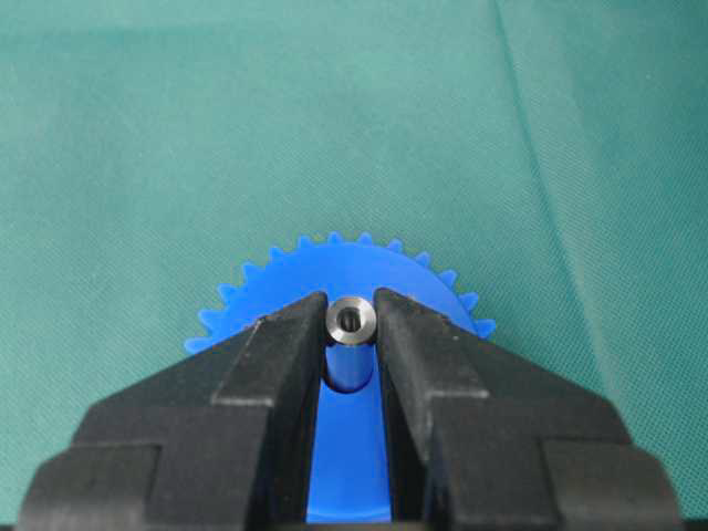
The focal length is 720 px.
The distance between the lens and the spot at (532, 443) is 8.0 cm.
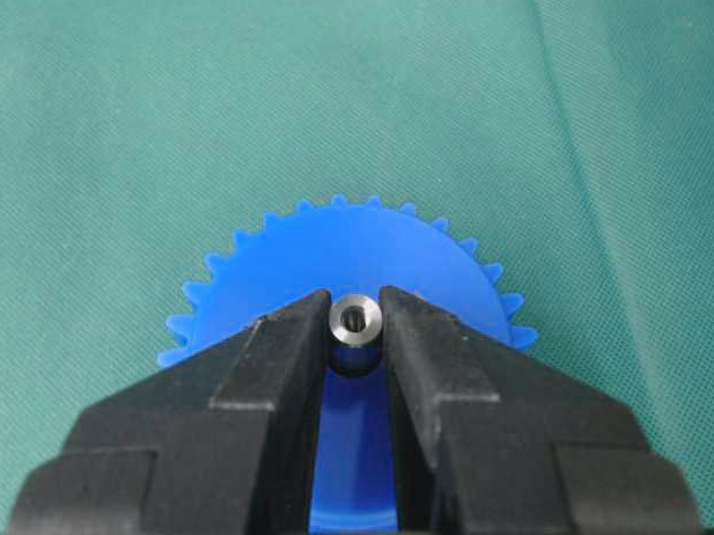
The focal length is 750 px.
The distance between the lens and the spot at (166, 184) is 21.7 cm.
